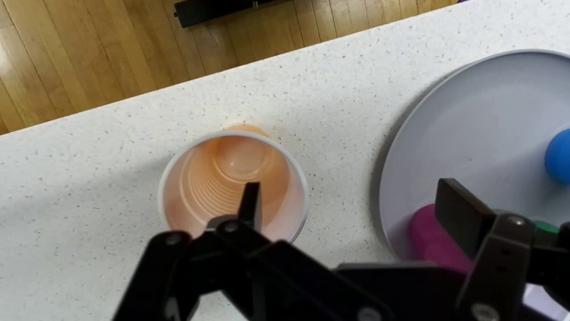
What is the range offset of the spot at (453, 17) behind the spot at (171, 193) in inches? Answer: 3.5 inches
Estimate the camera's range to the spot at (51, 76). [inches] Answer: 42.7 inches
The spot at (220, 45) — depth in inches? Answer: 43.3 inches
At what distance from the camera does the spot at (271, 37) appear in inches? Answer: 43.6 inches
